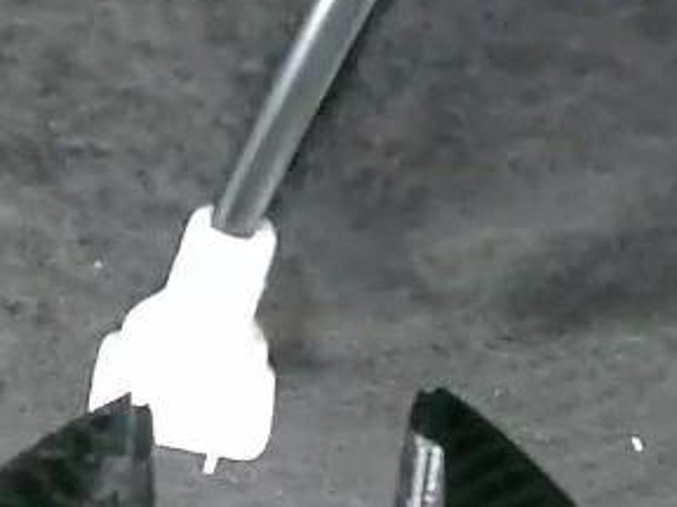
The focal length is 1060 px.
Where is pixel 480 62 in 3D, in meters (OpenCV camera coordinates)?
(0.013, -0.018, 0.104)

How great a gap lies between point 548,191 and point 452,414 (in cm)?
2.8

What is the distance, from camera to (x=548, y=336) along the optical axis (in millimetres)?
136

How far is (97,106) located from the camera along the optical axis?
0.110 meters

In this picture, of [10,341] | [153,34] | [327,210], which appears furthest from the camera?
[10,341]

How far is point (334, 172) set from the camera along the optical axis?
0.117 m

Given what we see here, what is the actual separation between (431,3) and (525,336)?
2.08 inches

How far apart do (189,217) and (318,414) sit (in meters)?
0.047

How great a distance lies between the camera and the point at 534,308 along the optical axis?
0.132 metres

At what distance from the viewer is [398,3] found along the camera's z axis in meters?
0.099

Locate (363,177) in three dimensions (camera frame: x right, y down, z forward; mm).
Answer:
(3, -8, 117)

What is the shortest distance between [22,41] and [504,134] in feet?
0.161

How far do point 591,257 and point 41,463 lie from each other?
0.065 m

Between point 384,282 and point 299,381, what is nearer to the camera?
point 384,282

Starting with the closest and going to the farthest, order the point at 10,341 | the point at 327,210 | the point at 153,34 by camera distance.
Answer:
the point at 153,34, the point at 327,210, the point at 10,341

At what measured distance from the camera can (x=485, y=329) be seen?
137 millimetres

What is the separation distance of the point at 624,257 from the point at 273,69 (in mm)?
46

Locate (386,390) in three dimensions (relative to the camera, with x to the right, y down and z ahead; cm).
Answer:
(0.7, 1.9, 15.1)

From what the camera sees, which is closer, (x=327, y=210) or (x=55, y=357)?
(x=327, y=210)

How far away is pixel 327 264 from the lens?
0.427 ft

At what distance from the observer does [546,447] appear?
15.9 cm

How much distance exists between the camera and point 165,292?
132 millimetres

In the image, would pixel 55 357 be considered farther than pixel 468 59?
Yes
